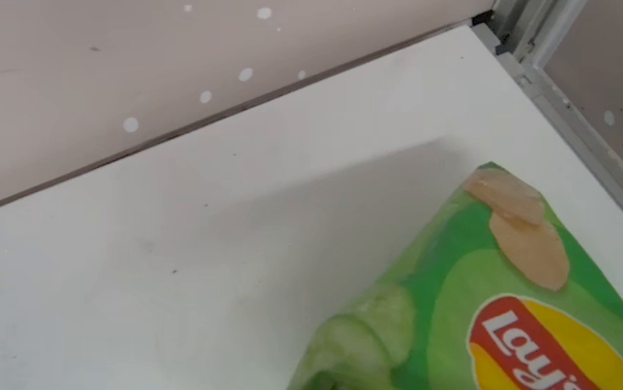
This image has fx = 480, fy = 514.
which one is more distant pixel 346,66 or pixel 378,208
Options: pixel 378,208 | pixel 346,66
pixel 346,66
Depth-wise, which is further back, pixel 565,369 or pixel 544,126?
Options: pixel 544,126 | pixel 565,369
pixel 544,126
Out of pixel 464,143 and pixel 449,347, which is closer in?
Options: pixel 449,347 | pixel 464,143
pixel 449,347
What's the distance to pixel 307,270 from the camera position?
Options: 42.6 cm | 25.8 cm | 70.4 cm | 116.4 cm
25.8 cm
